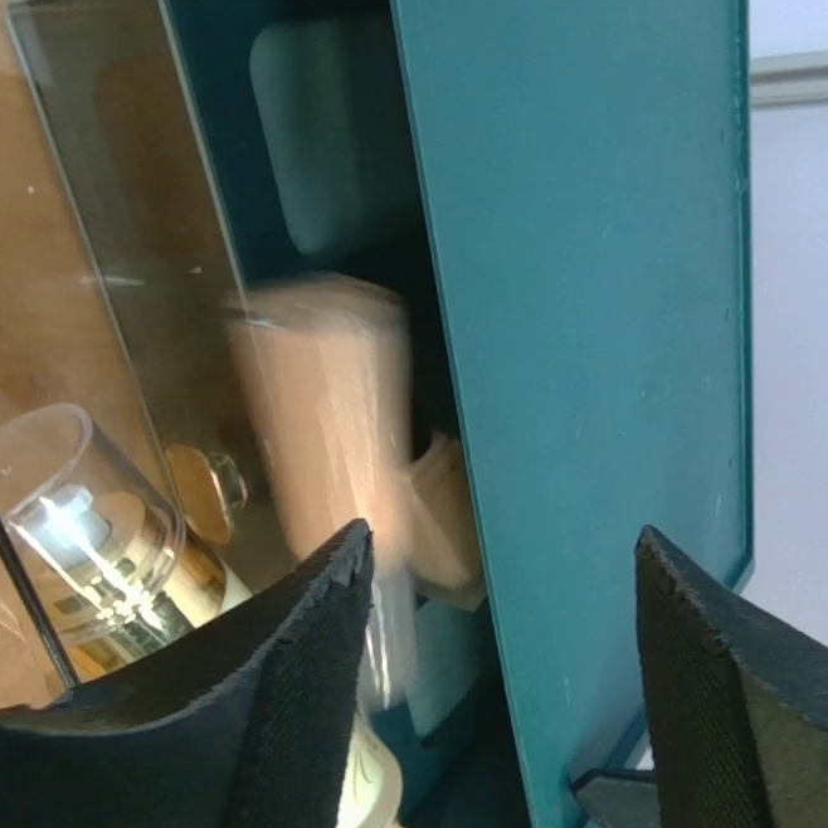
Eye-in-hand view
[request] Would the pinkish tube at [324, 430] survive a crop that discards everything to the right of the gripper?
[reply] Yes
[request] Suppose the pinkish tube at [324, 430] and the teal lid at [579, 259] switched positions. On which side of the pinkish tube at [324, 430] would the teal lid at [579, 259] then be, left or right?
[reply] Left
